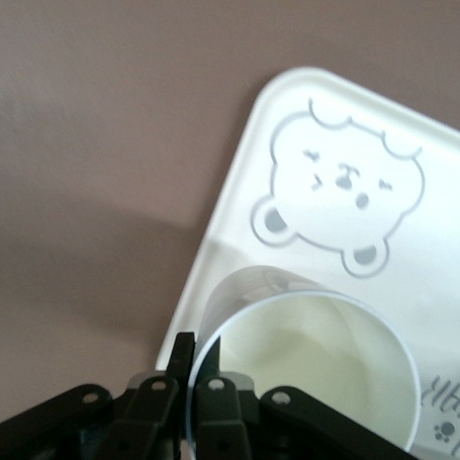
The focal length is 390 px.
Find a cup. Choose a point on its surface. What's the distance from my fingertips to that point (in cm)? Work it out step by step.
Where the fingertips would meet: at (197, 369), depth ~ 16.4 cm
Cup: at (289, 331), depth ~ 20.7 cm
Forward = object depth - fingertip depth = 20.7 - 16.4 = 4.3 cm
Right of the fingertips ~ 4.6 cm
Down from the fingertips ~ -0.4 cm
Distance = sqrt(forward**2 + right**2 + down**2) = sqrt(4.3**2 + 4.6**2 + (-0.4)**2) = 6.3 cm
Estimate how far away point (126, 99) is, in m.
0.220
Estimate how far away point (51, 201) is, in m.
0.224
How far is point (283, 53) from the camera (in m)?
0.225
